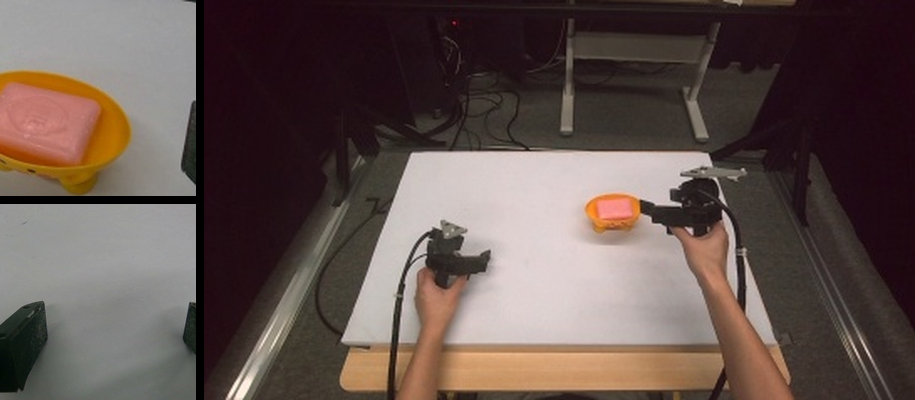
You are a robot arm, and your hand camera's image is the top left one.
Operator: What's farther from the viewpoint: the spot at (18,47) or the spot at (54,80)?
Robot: the spot at (18,47)
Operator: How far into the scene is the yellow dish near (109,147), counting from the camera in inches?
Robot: 8.7 in
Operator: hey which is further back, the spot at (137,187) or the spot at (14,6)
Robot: the spot at (14,6)
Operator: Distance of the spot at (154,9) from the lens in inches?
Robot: 14.8 in
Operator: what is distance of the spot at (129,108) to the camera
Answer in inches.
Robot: 11.5 in
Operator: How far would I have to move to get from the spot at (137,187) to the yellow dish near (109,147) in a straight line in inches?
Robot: 1.9 in
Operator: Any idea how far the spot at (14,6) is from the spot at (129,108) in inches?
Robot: 7.9 in
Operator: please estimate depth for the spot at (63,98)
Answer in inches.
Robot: 9.0 in
